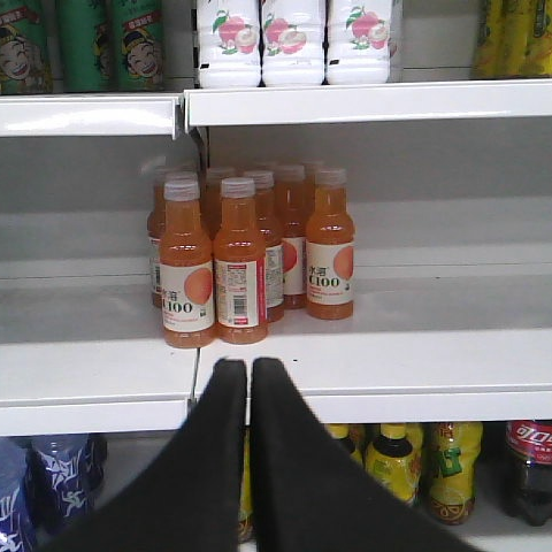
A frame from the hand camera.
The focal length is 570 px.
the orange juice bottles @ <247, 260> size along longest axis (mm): 198
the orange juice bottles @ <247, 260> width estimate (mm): 58
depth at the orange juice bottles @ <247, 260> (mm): 655
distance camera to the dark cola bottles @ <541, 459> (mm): 751
